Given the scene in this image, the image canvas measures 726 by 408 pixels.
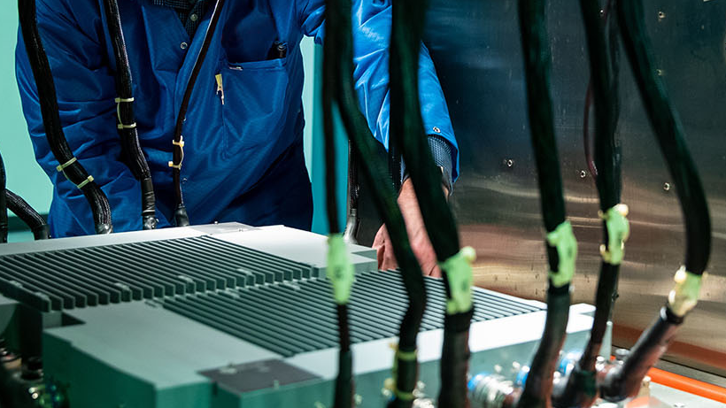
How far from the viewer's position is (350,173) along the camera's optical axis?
1295 mm

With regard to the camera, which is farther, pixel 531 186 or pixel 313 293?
pixel 531 186

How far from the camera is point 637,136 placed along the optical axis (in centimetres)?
118

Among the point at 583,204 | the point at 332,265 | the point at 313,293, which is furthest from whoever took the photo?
the point at 583,204

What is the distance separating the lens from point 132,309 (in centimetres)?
81

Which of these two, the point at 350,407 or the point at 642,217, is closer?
the point at 350,407

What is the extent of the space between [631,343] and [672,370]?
0.10 m

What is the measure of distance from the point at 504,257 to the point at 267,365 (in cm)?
75

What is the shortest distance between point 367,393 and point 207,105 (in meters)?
1.28

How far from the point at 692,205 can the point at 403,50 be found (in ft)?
0.77

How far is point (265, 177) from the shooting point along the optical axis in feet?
6.55

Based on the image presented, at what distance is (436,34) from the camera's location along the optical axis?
4.77 feet

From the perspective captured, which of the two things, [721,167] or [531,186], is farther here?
[531,186]

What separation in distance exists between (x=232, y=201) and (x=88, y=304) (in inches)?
44.9

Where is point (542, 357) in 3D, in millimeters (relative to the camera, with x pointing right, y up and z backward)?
(118, -101, -678)

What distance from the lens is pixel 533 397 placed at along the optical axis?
69 cm

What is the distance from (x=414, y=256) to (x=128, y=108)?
797mm

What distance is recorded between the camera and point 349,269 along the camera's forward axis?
0.58m

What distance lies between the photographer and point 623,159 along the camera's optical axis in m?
1.20

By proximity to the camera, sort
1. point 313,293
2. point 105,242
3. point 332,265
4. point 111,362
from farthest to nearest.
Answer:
1. point 105,242
2. point 313,293
3. point 111,362
4. point 332,265

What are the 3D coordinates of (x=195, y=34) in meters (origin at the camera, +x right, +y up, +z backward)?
(-0.29, 0.30, -1.86)

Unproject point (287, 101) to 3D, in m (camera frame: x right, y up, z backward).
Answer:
(-0.14, 0.19, -1.95)

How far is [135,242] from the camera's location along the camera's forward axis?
1069mm
